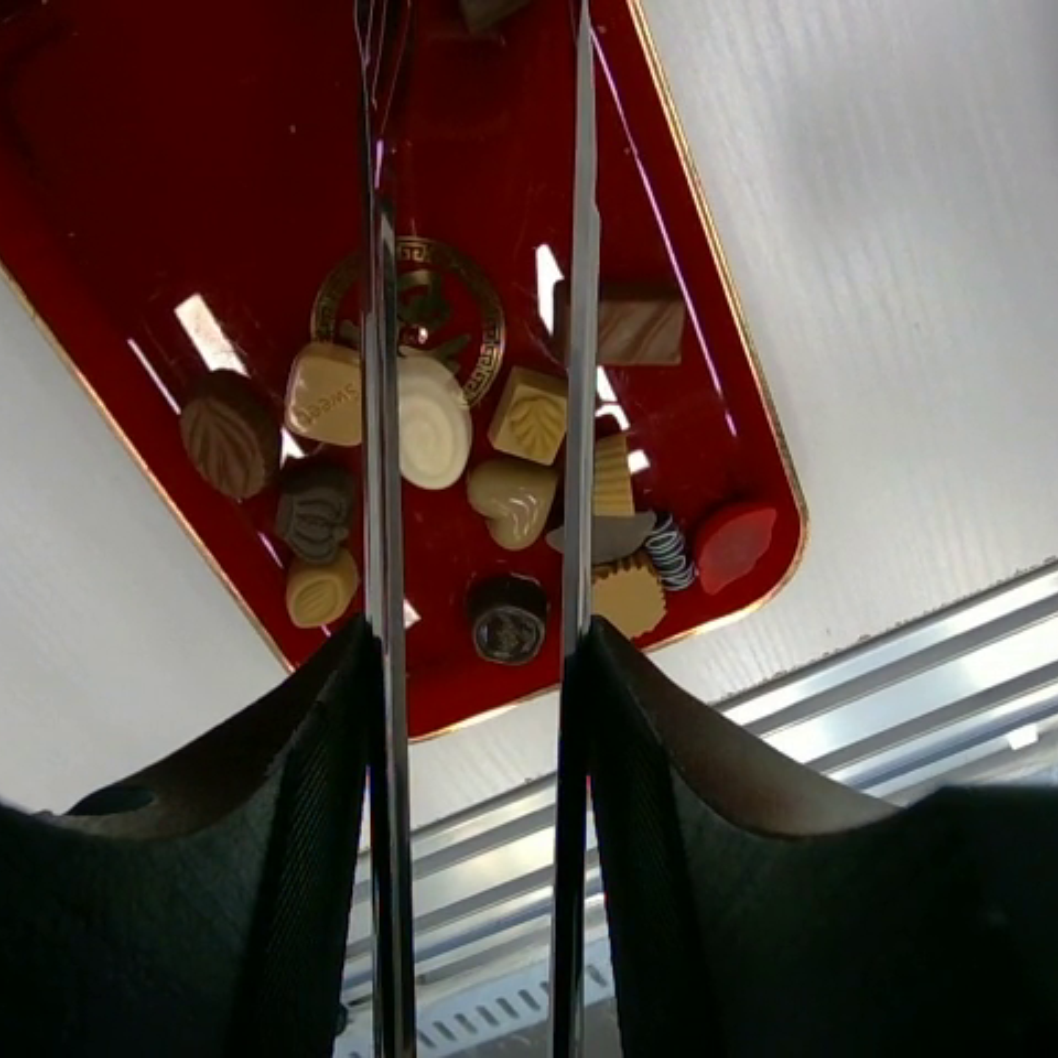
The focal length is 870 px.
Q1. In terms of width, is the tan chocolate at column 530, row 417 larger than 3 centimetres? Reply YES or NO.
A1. NO

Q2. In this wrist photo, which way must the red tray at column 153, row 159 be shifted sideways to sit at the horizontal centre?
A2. right

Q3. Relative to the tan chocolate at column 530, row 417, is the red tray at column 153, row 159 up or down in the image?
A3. up

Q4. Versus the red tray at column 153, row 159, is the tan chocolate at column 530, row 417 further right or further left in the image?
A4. right

